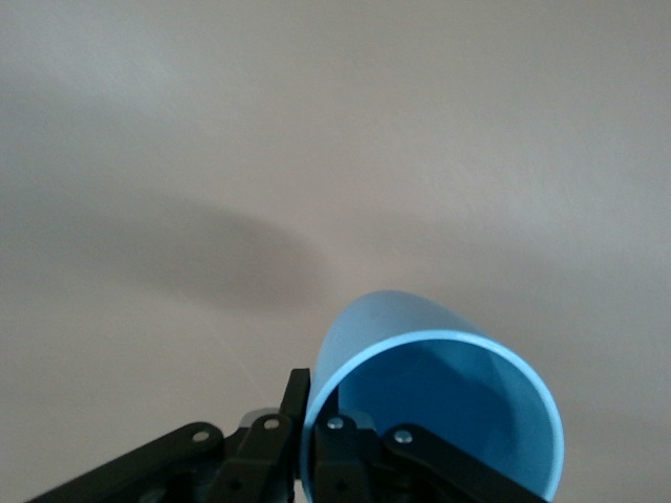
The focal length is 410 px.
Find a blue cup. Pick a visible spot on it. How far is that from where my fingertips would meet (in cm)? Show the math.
Where the fingertips would meet: at (313, 409), depth ≈ 16.4 cm
Blue cup: at (404, 361), depth ≈ 23.3 cm
Forward = object depth - fingertip depth = 23.3 - 16.4 = 6.9 cm
Right of the fingertips ≈ 4.8 cm
Down from the fingertips ≈ -0.2 cm
Straight-line distance = sqrt(forward^2 + right^2 + down^2) = sqrt(6.9^2 + 4.8^2 + (-0.2)^2) = 8.4 cm
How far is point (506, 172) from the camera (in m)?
0.310
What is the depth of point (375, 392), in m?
0.219
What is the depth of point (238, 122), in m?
0.291
